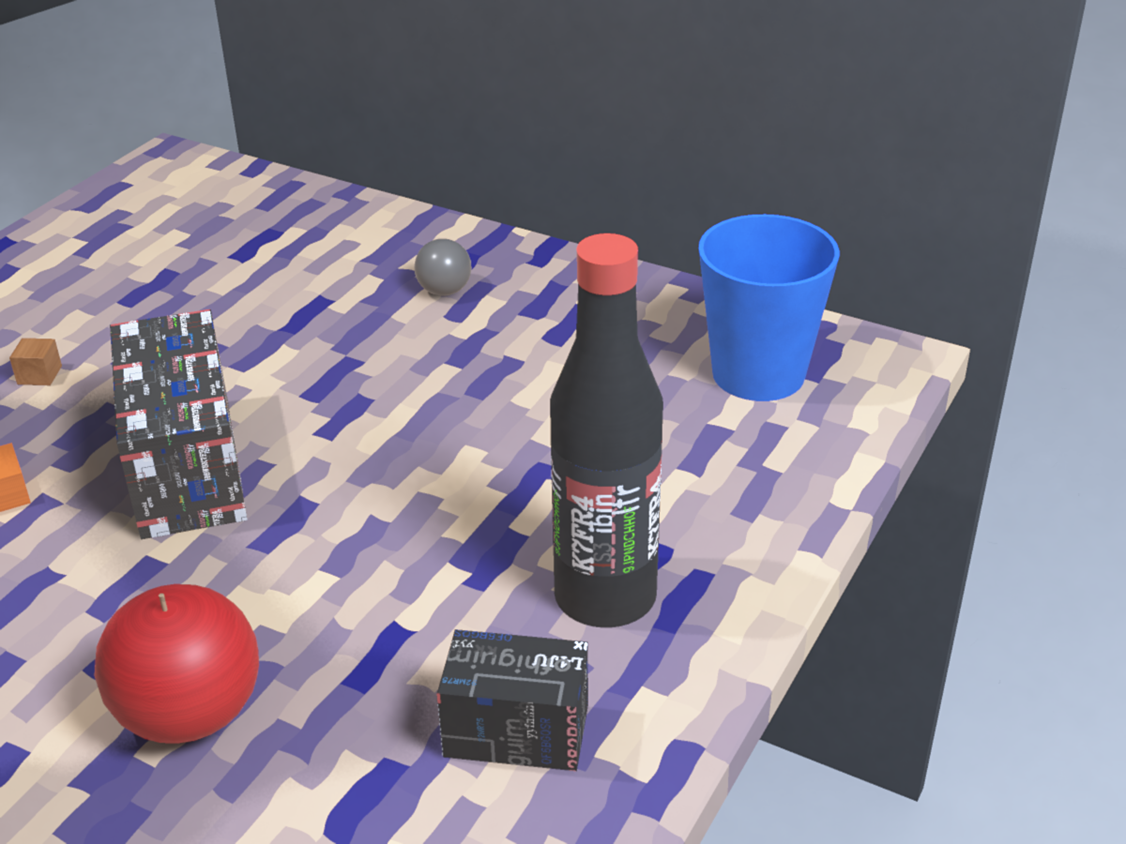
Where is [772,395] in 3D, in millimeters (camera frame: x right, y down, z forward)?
(142, -18, 1012)

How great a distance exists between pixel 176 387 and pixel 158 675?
228 millimetres

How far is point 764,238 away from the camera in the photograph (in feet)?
3.35

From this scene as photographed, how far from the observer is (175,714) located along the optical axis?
29.19 inches

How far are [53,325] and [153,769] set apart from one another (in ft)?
1.47

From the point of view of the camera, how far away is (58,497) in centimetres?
94.4

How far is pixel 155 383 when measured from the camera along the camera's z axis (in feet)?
2.99

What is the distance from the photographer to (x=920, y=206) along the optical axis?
114.1cm

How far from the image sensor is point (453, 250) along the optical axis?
1103 millimetres

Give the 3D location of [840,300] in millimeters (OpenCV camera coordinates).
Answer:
(228, -100, 1224)

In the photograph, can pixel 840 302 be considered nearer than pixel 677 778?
No

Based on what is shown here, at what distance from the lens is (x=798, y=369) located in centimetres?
100.4

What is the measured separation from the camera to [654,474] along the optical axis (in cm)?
79.5

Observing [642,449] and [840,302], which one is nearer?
[642,449]

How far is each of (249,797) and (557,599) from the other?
20.7 centimetres

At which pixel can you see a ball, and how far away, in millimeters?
(443, 266), 1098 millimeters

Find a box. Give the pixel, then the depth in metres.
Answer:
(174, 425), 0.877 metres

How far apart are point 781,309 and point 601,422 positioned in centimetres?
24.2
